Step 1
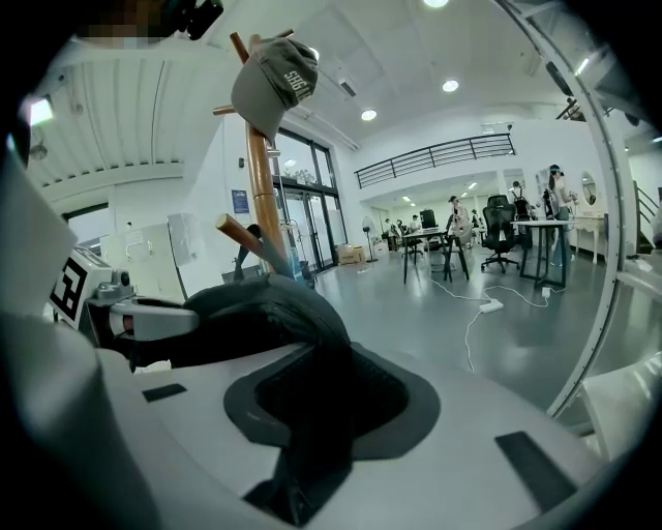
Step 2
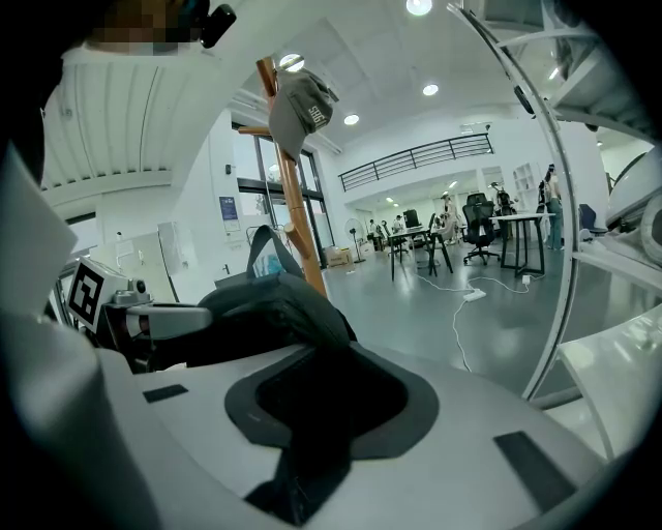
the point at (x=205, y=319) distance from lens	0.4 ft.
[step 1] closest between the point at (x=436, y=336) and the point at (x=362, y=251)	The point at (x=436, y=336).
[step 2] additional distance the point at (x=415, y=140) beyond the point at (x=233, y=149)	5.9 ft.
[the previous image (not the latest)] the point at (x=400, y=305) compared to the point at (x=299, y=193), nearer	The point at (x=400, y=305).
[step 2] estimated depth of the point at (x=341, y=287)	9.7 ft.
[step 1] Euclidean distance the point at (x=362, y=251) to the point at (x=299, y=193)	8.3 ft.
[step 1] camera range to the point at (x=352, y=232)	17.6 ft.
